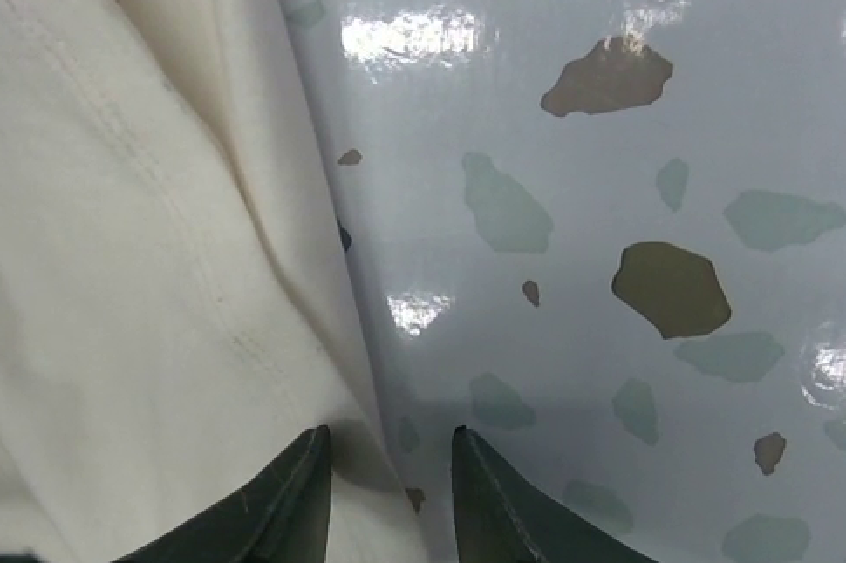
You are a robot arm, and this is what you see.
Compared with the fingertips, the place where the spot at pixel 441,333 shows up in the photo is higher.
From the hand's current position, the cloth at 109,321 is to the left.
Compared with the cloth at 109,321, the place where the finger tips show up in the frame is lower.
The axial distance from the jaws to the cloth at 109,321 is 1.2 in.
